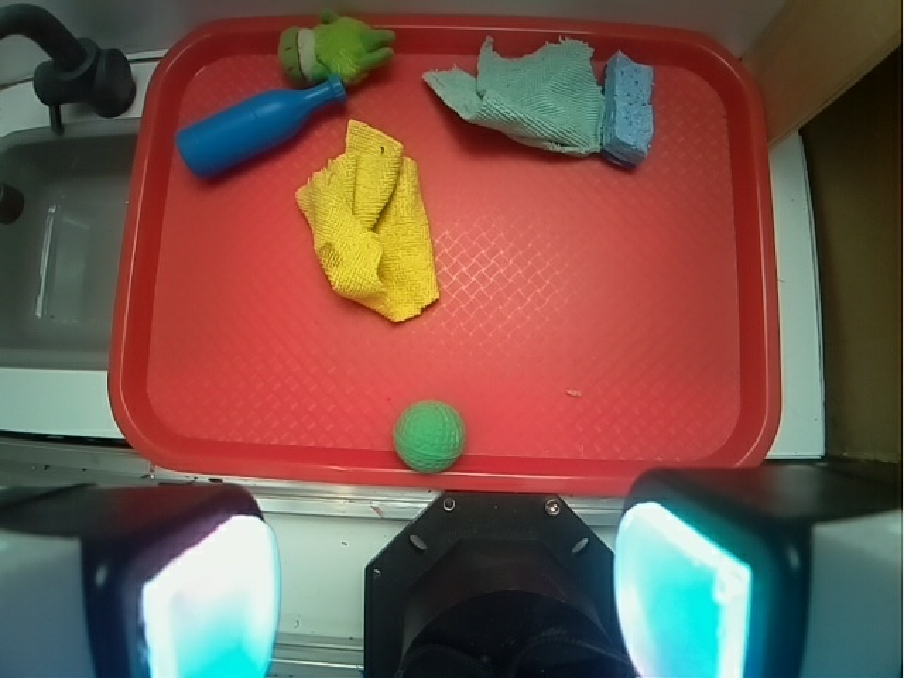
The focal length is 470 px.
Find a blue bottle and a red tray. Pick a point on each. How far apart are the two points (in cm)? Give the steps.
Blue bottle: pixel (254, 126), depth ≈ 28.9 cm
Red tray: pixel (593, 325), depth ≈ 28.8 cm
Offset across the image ≈ 24.8 cm
Depth offset = 28.9 - 28.8 = 0.1 cm
Straight-line distance = √(offset across the image² + depth offset²) = √(24.8² + 0.1²) = 24.8 cm
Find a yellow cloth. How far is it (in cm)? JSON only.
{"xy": [372, 221], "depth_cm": 27.8}
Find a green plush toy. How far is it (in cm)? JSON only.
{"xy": [332, 50], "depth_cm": 28.7}
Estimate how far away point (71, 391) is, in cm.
30.7
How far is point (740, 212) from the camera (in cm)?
29.0
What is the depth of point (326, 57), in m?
0.288
